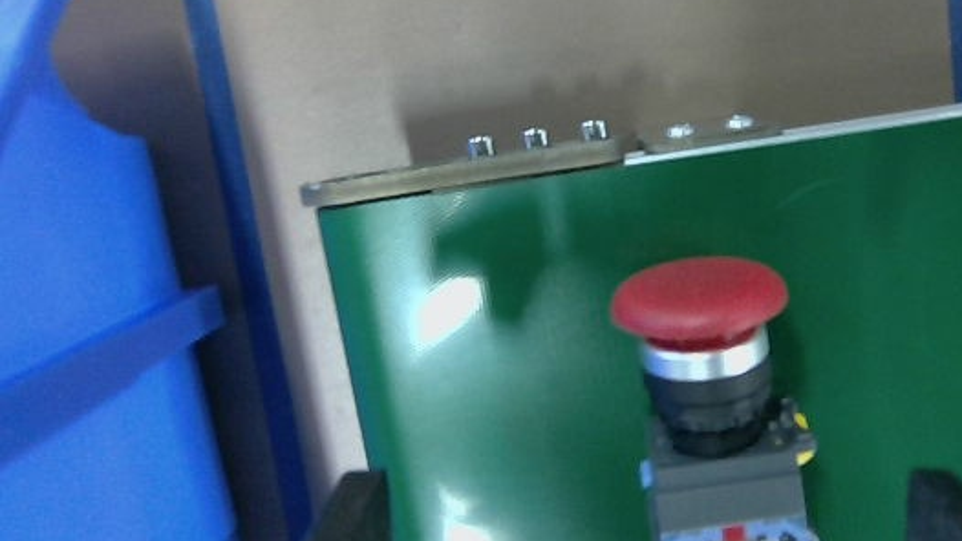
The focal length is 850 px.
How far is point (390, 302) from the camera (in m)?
0.212
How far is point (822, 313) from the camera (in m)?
0.212
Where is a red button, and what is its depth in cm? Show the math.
Pixel: (684, 306)
Edges: (611, 303), (785, 303)
Span in the image = 785 - 611 = 174 px
Physical span ≈ 4.2 cm
Distance from the camera = focal length × physical span / span in the image = 850 × 4.2 / 174 = 20.5 cm
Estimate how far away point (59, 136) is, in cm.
22.7
